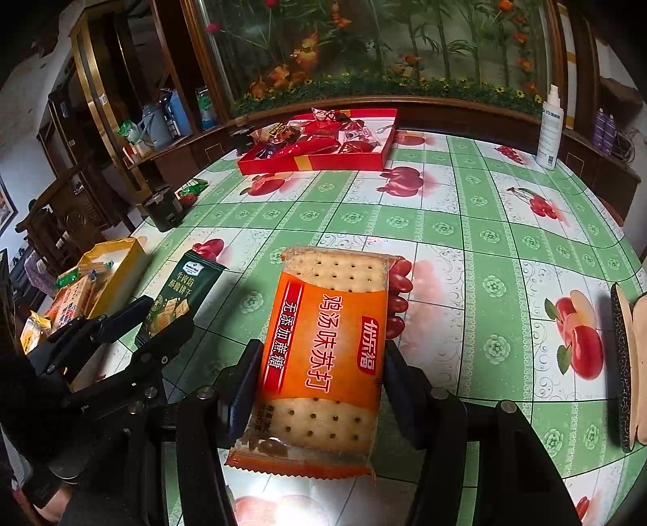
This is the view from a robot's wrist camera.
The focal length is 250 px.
Q1. What is the direct line distance between the spot at pixel (221, 361) and the spot at pixel (130, 271)? (in m) Use a full sentence.
A1. The distance separating the spot at pixel (221, 361) and the spot at pixel (130, 271) is roughly 0.21 m.

Q2. the spot at pixel (217, 230) or the spot at pixel (153, 285) nearer to camera
Use a full sentence.
A2. Of the spot at pixel (217, 230) and the spot at pixel (153, 285), the lower depth value goes to the spot at pixel (153, 285).

Q3. How far away does the spot at pixel (221, 361) sit from the point where this was shot? (in m) Use a full sentence.
A3. From the lens, the spot at pixel (221, 361) is about 0.18 m away.

